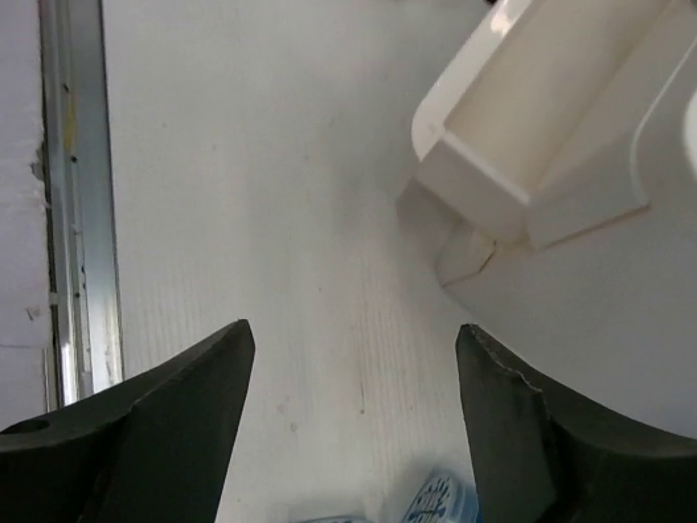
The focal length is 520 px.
the spot at (575, 326) z distance from camera ... 27 centimetres
camera-to-spot at (204, 517) distance ... 11 centimetres
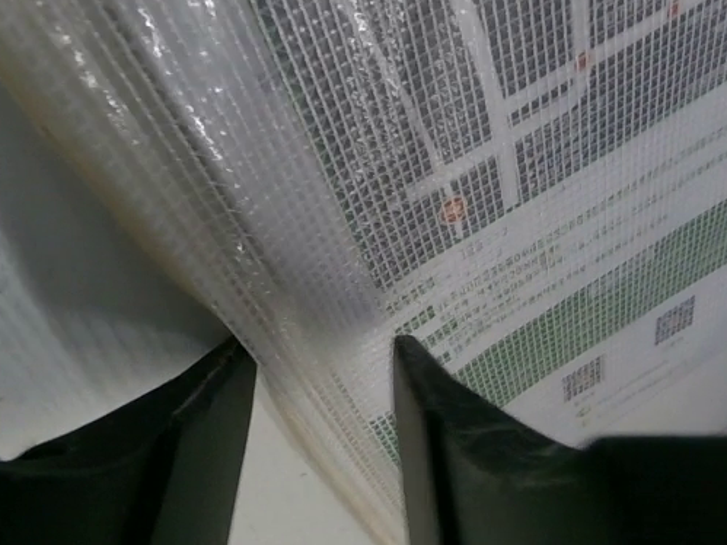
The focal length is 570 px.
the spot at (370, 134) z distance from camera ... 13 centimetres
camera-to-spot at (194, 271) distance ... 13 centimetres
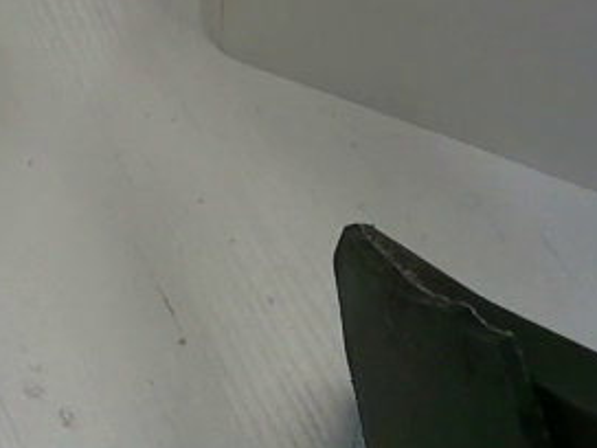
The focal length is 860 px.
the spot at (558, 297) z distance from camera ... 32 centimetres
camera-to-spot at (483, 280) distance ... 32 centimetres
